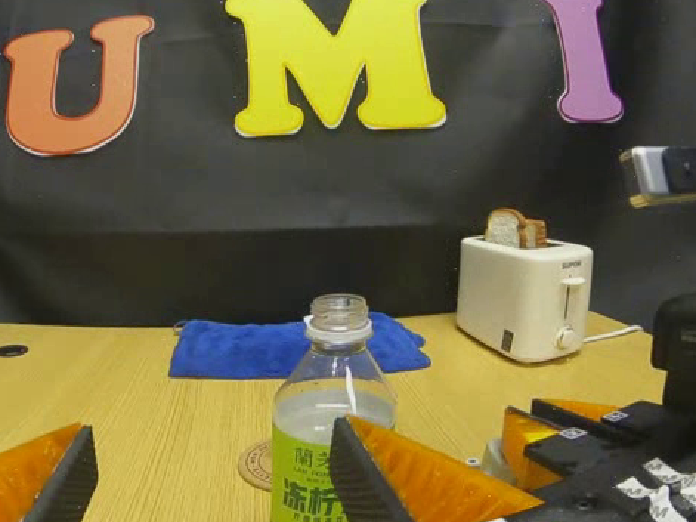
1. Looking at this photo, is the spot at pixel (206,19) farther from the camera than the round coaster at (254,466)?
yes
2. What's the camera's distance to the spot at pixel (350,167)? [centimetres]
Looks like 71.7 centimetres.
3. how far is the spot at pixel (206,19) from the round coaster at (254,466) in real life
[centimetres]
About 74.9 centimetres.
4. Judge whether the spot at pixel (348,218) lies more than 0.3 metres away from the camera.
yes
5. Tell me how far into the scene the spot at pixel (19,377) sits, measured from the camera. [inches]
The spot at pixel (19,377) sits about 17.7 inches away.
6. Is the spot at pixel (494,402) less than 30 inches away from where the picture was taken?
yes
